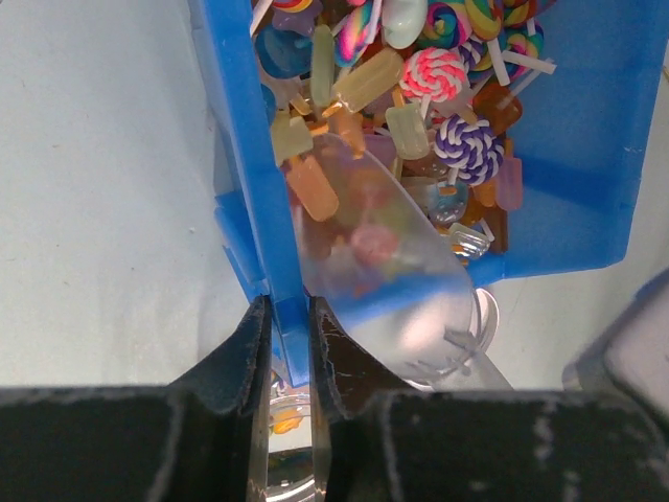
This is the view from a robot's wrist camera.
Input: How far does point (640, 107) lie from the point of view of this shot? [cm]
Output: 17 cm
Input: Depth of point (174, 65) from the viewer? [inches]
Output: 8 in
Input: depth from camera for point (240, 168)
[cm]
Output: 12 cm
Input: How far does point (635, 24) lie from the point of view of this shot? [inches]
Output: 6 in
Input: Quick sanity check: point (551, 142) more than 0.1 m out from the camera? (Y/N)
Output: Y
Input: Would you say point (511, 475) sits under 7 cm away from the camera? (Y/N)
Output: Y
